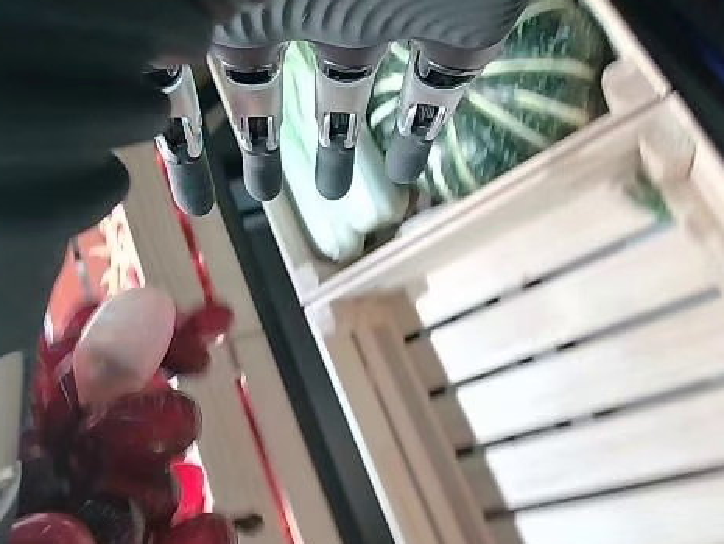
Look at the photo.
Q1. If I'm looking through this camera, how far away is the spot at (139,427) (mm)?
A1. 118

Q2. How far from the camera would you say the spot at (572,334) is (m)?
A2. 0.575

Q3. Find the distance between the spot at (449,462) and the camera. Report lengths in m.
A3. 0.635

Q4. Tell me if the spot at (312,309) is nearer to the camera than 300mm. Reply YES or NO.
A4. NO

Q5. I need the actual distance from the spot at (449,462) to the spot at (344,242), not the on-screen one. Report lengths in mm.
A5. 306

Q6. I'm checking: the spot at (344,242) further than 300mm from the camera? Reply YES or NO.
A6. YES

